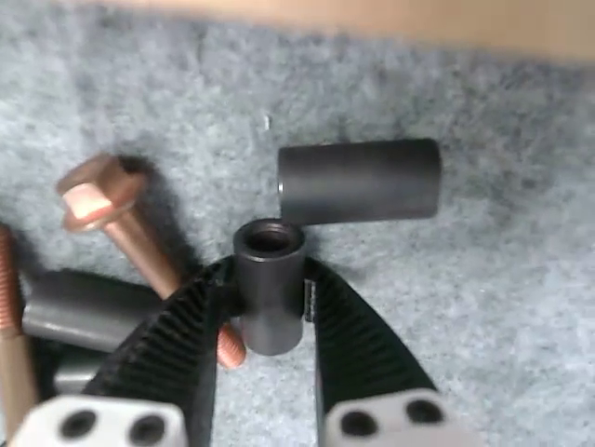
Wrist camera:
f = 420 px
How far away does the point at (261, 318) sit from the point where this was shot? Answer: 0.10m
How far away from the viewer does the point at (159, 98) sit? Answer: 0.09m
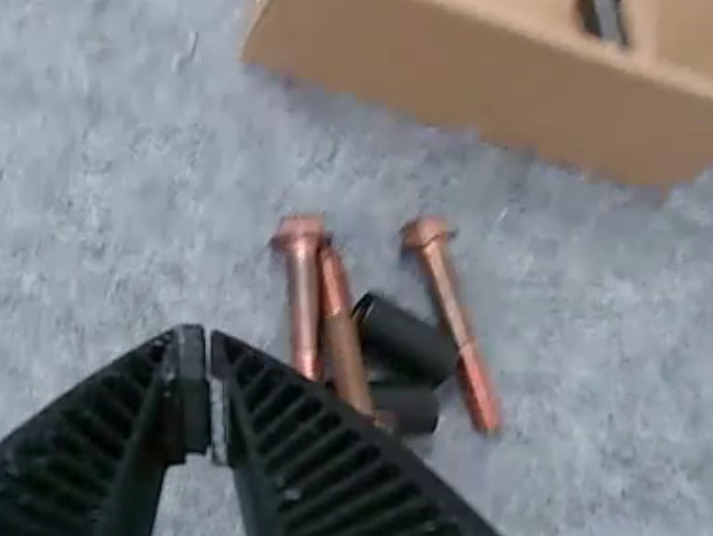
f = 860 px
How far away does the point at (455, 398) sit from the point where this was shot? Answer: 0.30m
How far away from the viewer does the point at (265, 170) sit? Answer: 0.31m
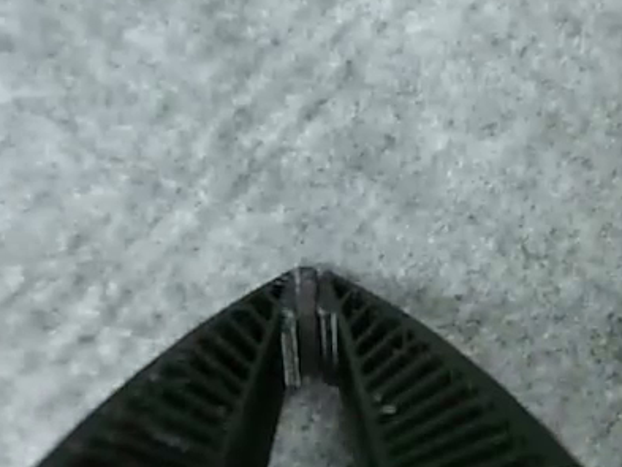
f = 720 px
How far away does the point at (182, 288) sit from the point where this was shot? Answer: 0.12m
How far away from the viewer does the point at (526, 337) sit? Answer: 0.12m
